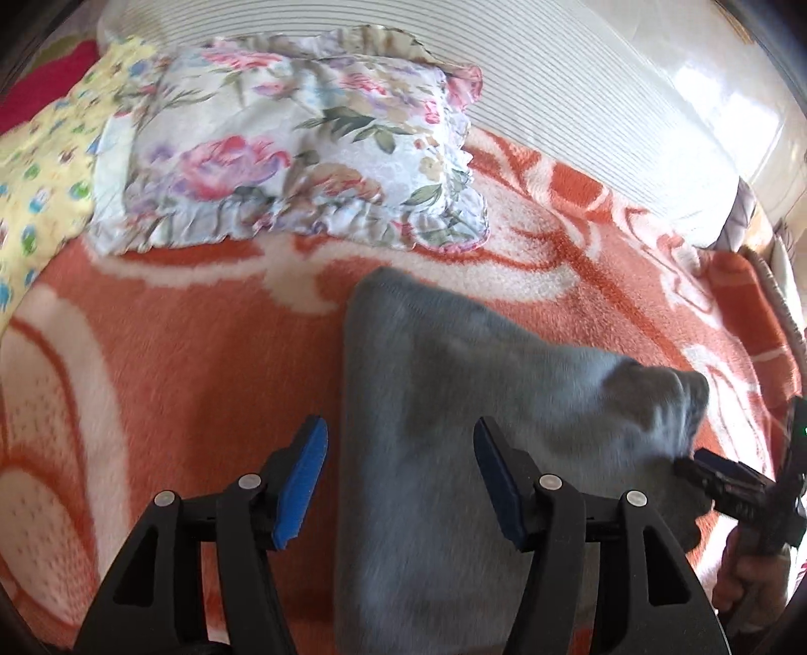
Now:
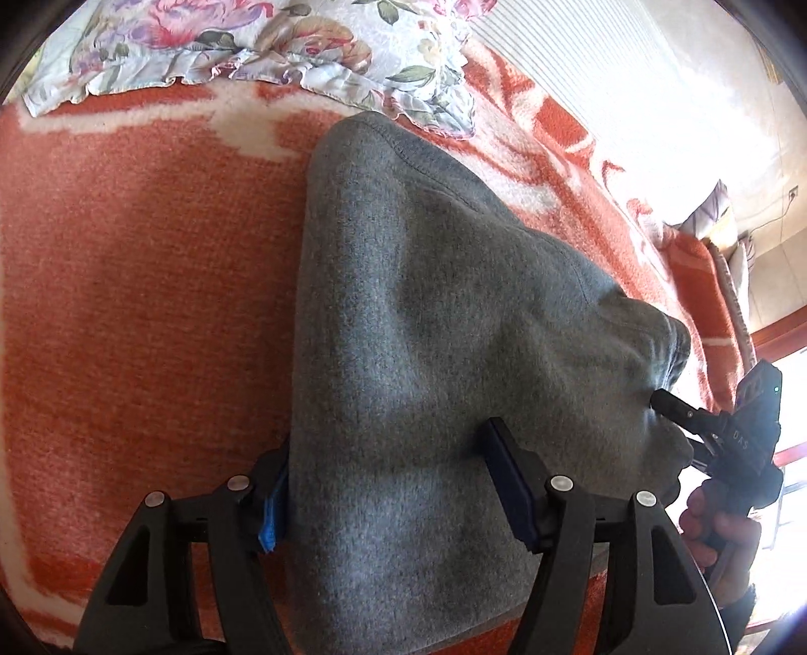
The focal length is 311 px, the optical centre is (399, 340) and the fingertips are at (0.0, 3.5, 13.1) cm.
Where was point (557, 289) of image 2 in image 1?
[543, 393]
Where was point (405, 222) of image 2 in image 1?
[415, 370]
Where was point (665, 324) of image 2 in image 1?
[675, 385]
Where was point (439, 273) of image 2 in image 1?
[437, 406]
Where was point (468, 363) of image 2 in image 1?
[467, 463]
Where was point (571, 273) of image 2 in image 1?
[560, 373]
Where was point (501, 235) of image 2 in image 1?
[486, 366]
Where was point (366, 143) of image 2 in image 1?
[380, 306]
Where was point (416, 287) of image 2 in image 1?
[425, 419]
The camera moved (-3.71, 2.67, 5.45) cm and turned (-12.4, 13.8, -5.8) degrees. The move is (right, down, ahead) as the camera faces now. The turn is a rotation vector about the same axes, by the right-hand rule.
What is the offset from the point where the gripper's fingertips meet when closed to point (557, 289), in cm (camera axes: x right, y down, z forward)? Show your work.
Same point in image 1: (543, 393)
Lens distortion: noticeable, but triangulation still works here
With the camera's turn undone = (543, 393) rotated by (12.4, -13.8, 5.8) degrees = (456, 333)
Shift in x = 456 - 557 = -101 px
Pixels from centre = 456 - 399 = 57 px
Depth = (focal length × move right - pixels from centre × move ahead) / shift = (311 × (-3.71) - 57 × 5.45) / (-101) = (-1153.81 - 310.65) / (-101) = -1464.46 / (-101) = 14.5 cm
Right of the camera ≈ 8.2 cm
Down from the camera ≈ -2.6 cm
From the fingertips = (right, down, depth) - fingertips = (8.2, -2.6, 14.5) - (0.0, 3.5, 13.1) = (8.2, -6.1, 1.4) cm
Between the fingers? no
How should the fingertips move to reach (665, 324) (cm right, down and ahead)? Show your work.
Same point in image 1: (675, 385)
Lens distortion: noticeable, but triangulation still works here
With the camera's turn undone = (675, 385) rotated by (12.4, -13.8, 5.8) degrees = (559, 335)
Shift in x = 559 - 665 = -106 px
Pixels from centre = 559 - 399 = 160 px
Depth = (focal length × move right - pixels from centre × move ahead) / shift = (311 × (-3.71) - 160 × 5.45) / (-106) = (-1153.81 - 872) / (-106) = -2025.81 / (-106) = 19.1 cm
Right of the camera ≈ 22.5 cm
Down from the camera ≈ -1.4 cm
From the fingertips = (right, down, depth) - fingertips = (22.5, -1.4, 19.1) - (0.0, 3.5, 13.1) = (22.5, -4.9, 6.0) cm
Between the fingers? no
